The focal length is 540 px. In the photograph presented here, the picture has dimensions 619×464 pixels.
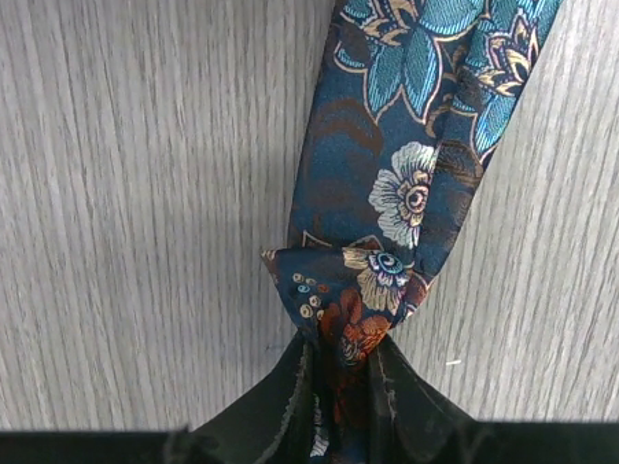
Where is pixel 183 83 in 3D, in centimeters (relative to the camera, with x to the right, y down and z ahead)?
(-3.0, -3.5, 13.3)

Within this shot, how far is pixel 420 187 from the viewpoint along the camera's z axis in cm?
12.0

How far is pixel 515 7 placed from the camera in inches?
4.29

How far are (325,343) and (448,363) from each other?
43 mm

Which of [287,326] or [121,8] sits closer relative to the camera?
[121,8]

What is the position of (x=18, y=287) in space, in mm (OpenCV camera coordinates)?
(-82, 16, 159)

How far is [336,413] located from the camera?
123 mm

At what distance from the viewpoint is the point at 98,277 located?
155 mm

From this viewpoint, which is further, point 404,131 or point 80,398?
point 80,398

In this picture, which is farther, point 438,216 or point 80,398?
point 80,398

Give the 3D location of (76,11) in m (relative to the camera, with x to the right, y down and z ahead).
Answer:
(-0.053, -0.050, 0.132)

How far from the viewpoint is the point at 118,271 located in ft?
0.502

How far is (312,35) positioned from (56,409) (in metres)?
0.137

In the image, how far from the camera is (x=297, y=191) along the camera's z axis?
5.16 inches

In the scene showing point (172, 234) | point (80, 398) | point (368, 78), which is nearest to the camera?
point (368, 78)

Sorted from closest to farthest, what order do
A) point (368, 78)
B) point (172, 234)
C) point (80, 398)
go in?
point (368, 78)
point (172, 234)
point (80, 398)

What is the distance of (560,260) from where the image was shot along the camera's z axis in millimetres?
134

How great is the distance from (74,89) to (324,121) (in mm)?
63

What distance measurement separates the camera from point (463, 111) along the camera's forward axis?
116mm

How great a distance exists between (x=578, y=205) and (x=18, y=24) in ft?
0.459

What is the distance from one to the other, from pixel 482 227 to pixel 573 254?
0.025 metres

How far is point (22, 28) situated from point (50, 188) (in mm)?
38

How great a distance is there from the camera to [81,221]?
0.490 ft
